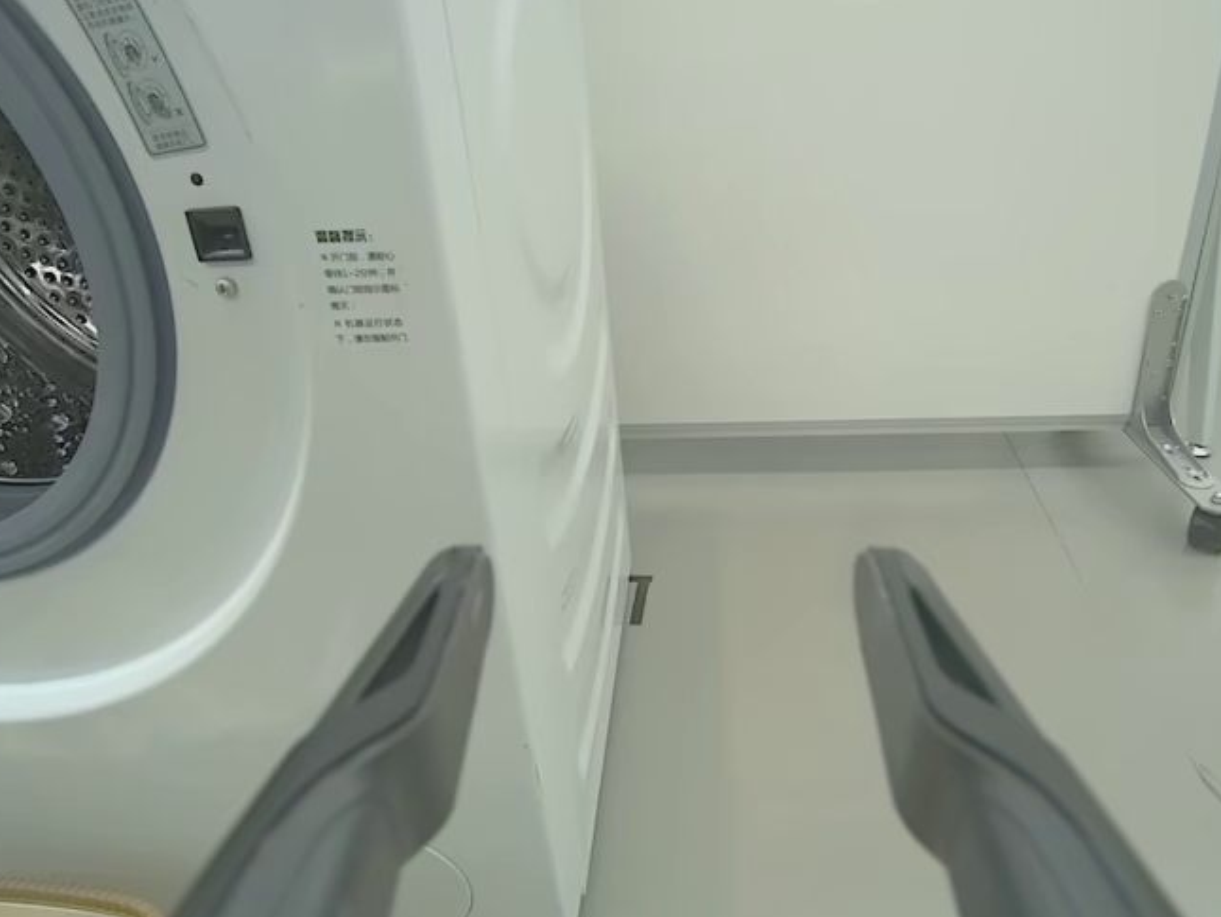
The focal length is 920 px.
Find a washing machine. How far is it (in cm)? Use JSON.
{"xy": [19, 290], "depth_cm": 66.6}
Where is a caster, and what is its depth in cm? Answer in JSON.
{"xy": [1212, 526], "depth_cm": 91.5}
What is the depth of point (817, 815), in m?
0.687
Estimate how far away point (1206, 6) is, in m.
0.808
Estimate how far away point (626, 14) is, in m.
0.838
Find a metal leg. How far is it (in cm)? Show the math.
Location: (1153, 432)
Endpoints: (1147, 320), (1202, 550)
Size in the image = √((1202 - 1147)² + (550 - 320)²) = 236 px
Actual size ≈ 25.3 cm
Distance from the camera = focal length · actual size / size in the image = 920 · 25.3 / 236 = 98.6 cm
